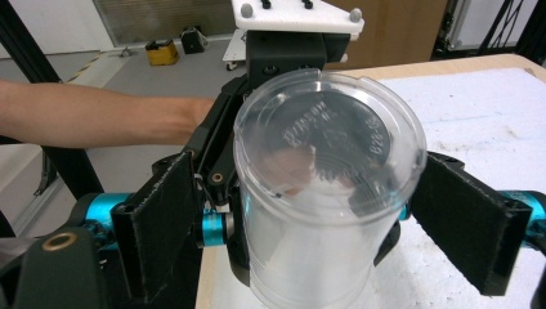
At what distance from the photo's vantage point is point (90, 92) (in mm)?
322

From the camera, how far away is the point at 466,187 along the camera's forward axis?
71 mm

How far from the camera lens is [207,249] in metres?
0.280

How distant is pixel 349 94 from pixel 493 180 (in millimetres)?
317

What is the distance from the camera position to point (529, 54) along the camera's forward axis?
110.9cm

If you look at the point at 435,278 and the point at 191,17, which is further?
the point at 191,17

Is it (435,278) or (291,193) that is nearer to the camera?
(291,193)

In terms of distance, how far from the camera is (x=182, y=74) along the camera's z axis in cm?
202.5

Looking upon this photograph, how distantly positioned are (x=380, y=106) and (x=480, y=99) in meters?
0.448

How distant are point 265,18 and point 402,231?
0.235m

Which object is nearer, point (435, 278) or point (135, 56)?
point (435, 278)

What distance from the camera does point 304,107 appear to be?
8.3cm

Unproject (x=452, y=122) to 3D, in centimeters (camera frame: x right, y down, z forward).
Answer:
(25.3, -4.4, 39.1)

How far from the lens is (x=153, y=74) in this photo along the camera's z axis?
2083mm

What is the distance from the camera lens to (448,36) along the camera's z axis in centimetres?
180.5

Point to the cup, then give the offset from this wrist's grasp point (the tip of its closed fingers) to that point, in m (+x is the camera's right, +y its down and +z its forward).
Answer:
(322, 193), offset (0.003, 0.003, -0.044)

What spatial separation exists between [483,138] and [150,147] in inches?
54.29

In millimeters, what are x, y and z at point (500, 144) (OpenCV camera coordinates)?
(287, -12, 349)
